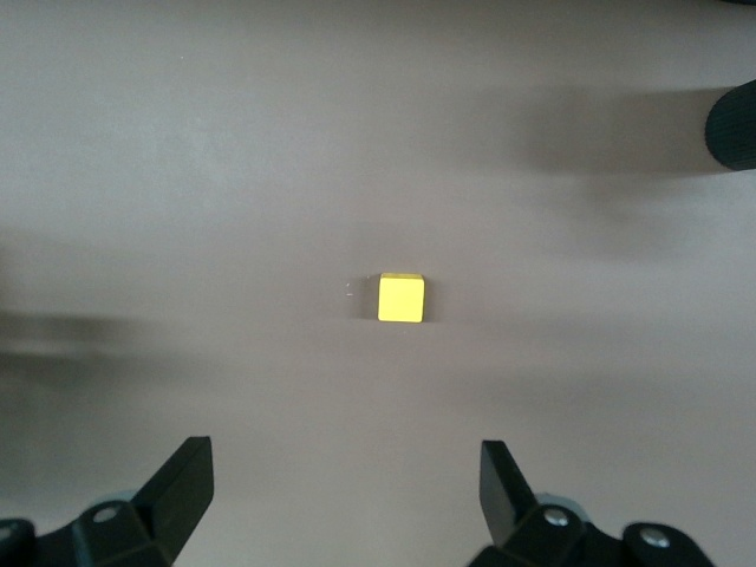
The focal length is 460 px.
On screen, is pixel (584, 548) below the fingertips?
yes
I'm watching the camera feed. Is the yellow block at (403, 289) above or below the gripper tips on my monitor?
above
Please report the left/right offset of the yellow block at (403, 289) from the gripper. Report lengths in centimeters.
right 3.9 centimeters
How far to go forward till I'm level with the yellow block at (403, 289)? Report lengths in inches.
14.0 inches
